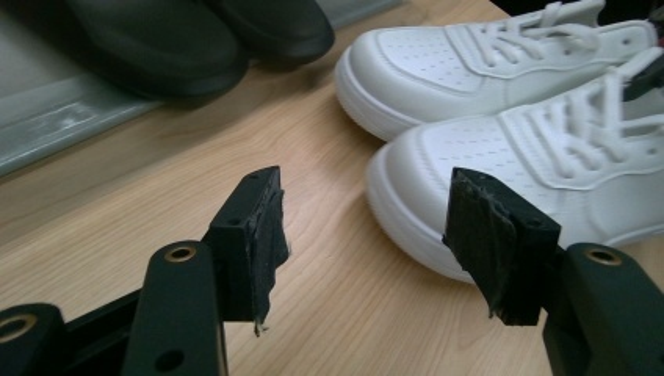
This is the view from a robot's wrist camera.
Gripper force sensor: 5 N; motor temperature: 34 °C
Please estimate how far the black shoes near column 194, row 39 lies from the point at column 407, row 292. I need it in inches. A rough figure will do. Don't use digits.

eight inches

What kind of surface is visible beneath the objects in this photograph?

The objects are on a light brown surface with a wood-grain pattern.

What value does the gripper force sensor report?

5 N

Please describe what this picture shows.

The picture shows the two black jaws of a gripper in front of a pair of white lace-up shoes on a wood-grain surface, with dark footwear in the upper left.

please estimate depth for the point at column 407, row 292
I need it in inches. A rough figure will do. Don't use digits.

eight inches

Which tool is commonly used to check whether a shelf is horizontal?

A spirit level

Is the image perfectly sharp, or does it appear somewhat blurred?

Somewhat blurred

